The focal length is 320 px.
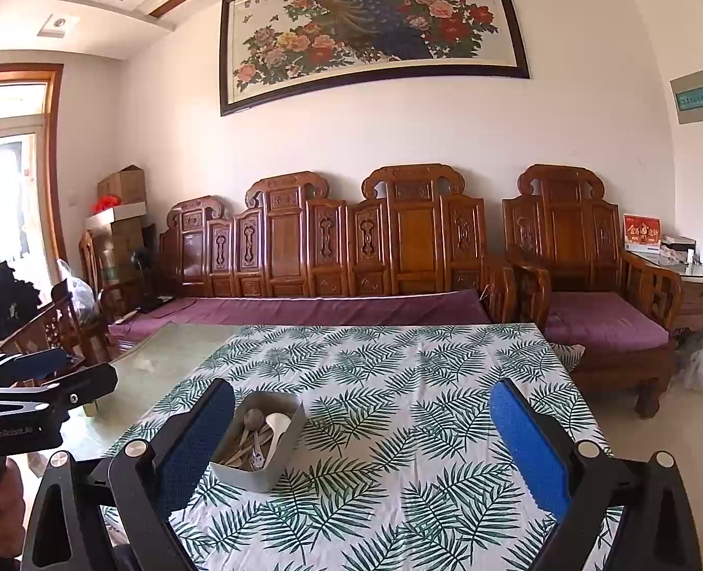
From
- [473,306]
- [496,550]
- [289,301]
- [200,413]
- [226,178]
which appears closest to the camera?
[200,413]

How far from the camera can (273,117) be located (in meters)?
1.63

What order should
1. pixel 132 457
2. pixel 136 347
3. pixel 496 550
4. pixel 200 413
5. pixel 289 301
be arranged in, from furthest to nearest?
pixel 289 301 > pixel 136 347 > pixel 496 550 > pixel 200 413 > pixel 132 457

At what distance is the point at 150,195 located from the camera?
198.6cm

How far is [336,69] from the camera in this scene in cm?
145.3

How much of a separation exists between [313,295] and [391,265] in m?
0.45

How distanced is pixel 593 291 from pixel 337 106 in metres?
1.68

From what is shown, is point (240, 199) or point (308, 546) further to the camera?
point (240, 199)

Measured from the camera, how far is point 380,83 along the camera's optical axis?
1.45 metres

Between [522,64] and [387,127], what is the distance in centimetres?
86.0

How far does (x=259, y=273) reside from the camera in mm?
1777

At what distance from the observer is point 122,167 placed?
199.6cm

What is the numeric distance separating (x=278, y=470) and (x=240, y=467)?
0.08 meters

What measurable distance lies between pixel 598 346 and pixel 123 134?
3.33m

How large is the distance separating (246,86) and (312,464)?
1984 mm

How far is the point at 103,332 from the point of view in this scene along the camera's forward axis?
4.983 ft

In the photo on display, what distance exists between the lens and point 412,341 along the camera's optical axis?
2.781 feet

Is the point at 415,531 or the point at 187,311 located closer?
the point at 415,531

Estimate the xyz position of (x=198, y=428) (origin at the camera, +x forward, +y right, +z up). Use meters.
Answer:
(0.088, -0.051, -0.047)

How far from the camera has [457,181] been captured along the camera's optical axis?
144.6 cm

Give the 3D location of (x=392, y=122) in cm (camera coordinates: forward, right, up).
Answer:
(149.7, 21.0, 85.9)

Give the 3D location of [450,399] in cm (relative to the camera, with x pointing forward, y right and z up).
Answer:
(58.8, 20.0, -23.1)

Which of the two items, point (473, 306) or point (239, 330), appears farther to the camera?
point (473, 306)
